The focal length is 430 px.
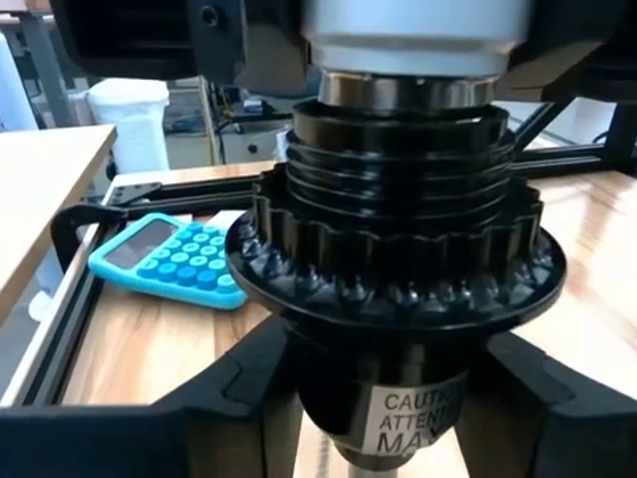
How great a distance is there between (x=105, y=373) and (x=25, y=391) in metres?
0.049

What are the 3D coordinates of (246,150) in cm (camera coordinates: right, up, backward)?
(-51.2, 62.8, -308.9)

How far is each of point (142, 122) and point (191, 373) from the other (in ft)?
6.939

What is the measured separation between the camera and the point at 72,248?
0.489 meters

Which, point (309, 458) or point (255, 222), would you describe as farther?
point (309, 458)

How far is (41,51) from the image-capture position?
1.891m

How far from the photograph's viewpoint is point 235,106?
3586mm

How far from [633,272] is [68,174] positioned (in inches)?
29.59

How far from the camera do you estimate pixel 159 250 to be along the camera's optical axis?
1.367 feet

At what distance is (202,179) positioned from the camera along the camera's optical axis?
595mm

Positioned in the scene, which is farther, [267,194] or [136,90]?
[136,90]

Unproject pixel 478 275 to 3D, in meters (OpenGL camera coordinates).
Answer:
(0.024, -0.005, -0.063)

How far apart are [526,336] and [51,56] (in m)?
2.239

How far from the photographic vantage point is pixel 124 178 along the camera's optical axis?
2.120 feet

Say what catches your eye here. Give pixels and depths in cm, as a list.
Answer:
- blue calculator (170, 259): 40.5 cm
- black ribbed socket (396, 226): 6.1 cm

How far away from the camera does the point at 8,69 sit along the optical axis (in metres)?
1.232

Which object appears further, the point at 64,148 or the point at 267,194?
the point at 64,148

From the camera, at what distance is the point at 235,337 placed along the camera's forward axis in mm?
350
